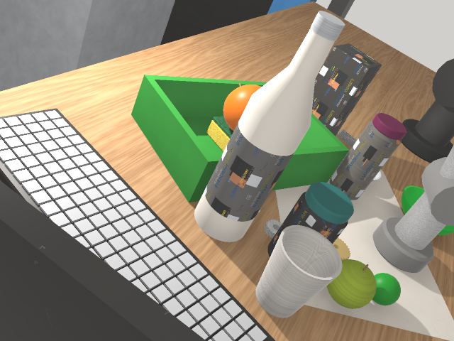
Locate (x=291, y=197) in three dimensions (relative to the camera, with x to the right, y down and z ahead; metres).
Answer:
(0.103, 0.043, 0.746)

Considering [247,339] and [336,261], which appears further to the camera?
[336,261]

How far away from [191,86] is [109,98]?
136mm

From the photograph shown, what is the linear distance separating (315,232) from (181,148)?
217mm

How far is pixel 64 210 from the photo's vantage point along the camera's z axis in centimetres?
52.2

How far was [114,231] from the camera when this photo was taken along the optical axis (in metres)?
0.52

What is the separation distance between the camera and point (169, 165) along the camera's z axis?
66.8cm

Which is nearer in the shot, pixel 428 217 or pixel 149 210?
pixel 149 210

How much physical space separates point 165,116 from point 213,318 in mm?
302

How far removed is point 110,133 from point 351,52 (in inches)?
17.16

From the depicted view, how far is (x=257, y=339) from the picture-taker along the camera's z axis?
1.602 ft

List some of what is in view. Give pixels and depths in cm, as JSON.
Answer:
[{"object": "gear", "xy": [272, 227], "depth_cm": 65.2}, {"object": "keyboard", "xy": [115, 223], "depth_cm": 53.3}]

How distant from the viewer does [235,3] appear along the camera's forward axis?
4.14 metres

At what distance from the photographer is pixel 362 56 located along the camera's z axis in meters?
0.82

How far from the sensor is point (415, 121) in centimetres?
115.1

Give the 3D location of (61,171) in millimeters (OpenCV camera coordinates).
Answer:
(-202, 1, 565)

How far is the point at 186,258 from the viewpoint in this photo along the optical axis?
53.5cm

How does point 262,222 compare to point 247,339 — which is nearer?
point 247,339
